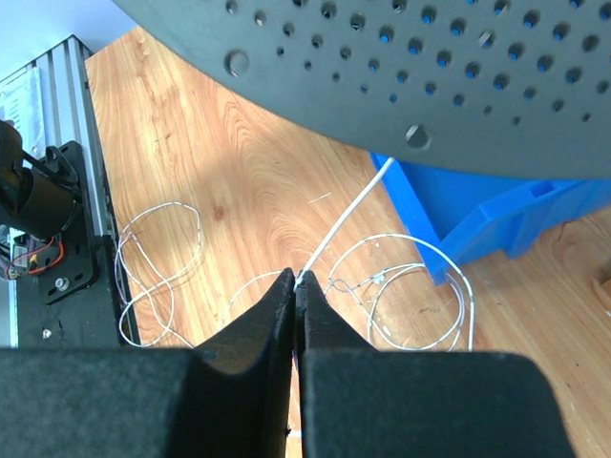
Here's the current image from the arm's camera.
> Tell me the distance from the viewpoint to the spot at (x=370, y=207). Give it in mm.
roughly 358 mm
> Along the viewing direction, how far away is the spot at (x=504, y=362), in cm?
roughly 3.3 cm
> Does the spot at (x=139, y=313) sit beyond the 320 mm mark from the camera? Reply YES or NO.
YES
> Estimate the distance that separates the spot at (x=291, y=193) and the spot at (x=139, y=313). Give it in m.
roughly 0.187 m
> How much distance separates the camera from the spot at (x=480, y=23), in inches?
roughly 4.3 in
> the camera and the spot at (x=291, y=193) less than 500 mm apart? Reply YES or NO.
YES
